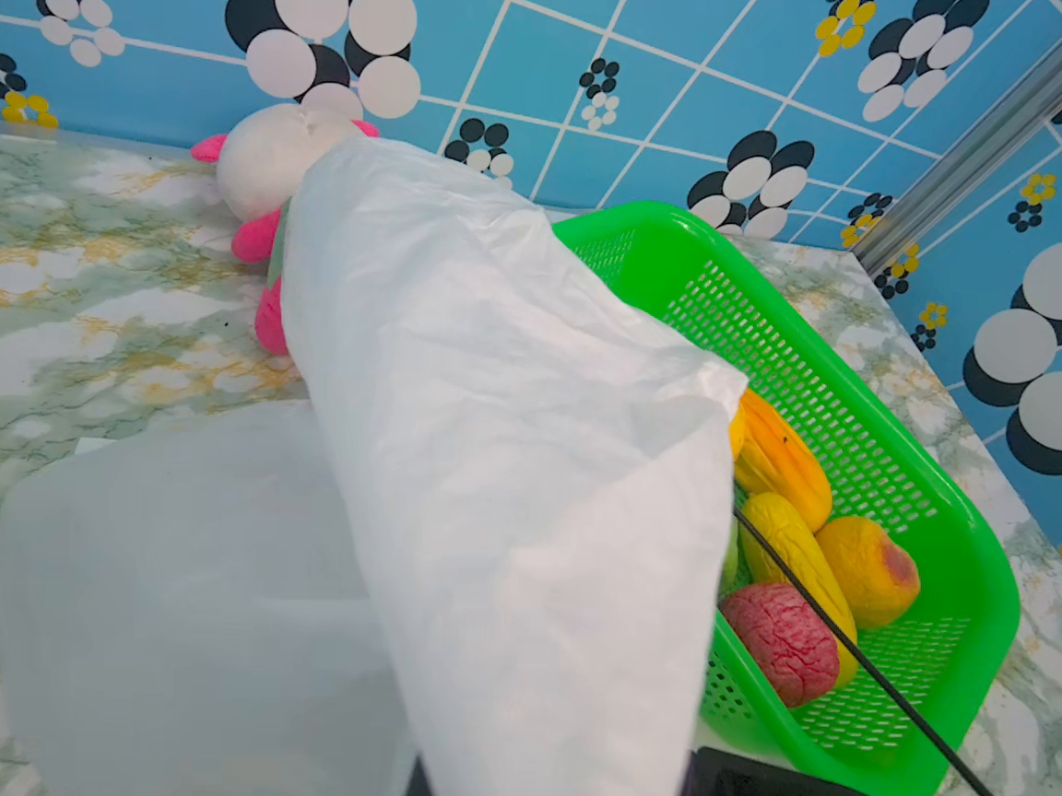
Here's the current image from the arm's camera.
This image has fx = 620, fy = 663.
Query: Would the plush doll have to move rightward in the image to sit directly above or below the round yellow toy fruit @ (874, 569)?
Result: yes
Query: Sweeping your eyes across this photo in one direction, from which side, left or right, should you start so that the round yellow toy fruit @ (874, 569) is seen before the plush doll?
Result: right
Query: If the photo were a map with north at the top, would the round yellow toy fruit @ (874, 569) be north of the plush doll?
Result: no
